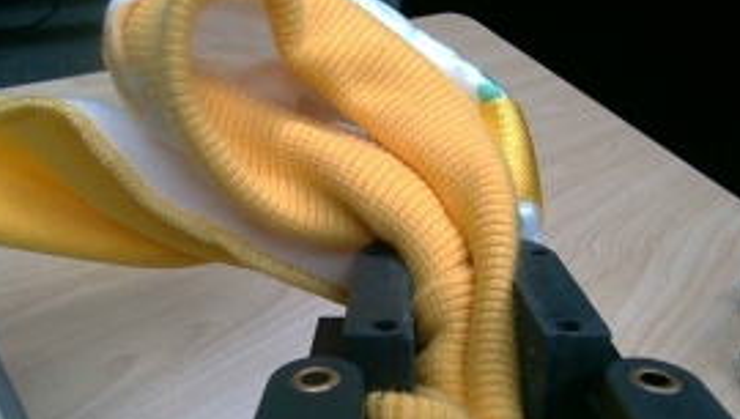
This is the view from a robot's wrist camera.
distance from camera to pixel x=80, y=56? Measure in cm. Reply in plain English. The distance between the lens and pixel x=80, y=56 is 163.8 centimetres.
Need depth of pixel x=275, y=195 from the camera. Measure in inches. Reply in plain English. The depth of pixel x=275, y=195 is 4.0 inches.
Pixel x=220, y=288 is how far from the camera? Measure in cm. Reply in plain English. Along the camera's viewing axis, pixel x=220, y=288 is 31.4 centimetres out.
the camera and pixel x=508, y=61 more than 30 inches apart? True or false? false
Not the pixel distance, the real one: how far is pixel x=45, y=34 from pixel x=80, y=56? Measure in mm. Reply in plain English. The estimated distance from pixel x=80, y=56 to pixel x=45, y=34 is 137 millimetres.
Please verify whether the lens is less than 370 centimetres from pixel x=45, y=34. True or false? true
